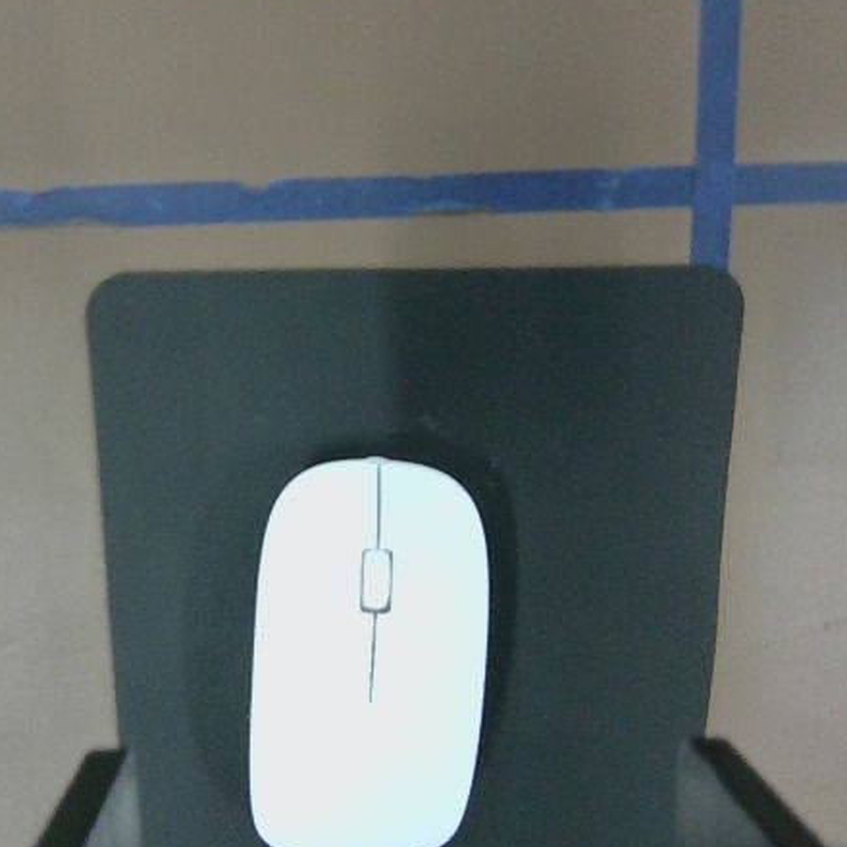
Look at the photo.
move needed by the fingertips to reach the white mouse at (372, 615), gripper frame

Shift 3 mm to the left, 9 mm up and 58 mm forward.

